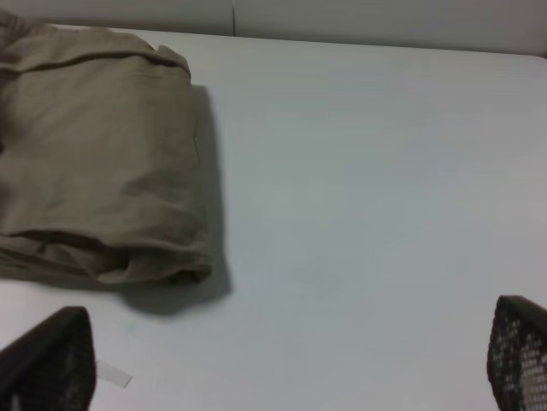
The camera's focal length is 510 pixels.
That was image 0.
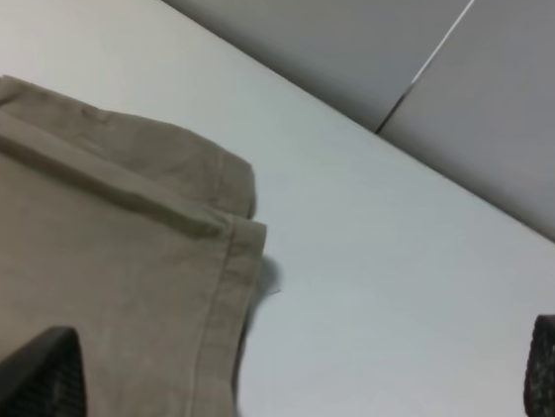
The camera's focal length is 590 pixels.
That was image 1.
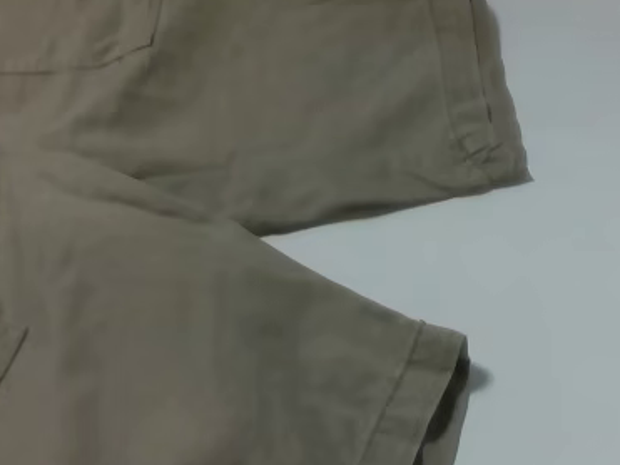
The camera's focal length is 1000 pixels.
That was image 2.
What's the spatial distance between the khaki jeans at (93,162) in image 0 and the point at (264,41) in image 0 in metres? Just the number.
0.353
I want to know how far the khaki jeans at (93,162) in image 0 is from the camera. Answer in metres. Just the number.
0.384
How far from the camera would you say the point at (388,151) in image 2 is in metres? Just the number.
0.523
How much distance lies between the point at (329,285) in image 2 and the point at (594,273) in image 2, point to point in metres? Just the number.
0.128
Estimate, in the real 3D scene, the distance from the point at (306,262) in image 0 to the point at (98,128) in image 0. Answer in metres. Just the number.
0.201
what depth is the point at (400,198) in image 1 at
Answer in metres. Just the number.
0.460
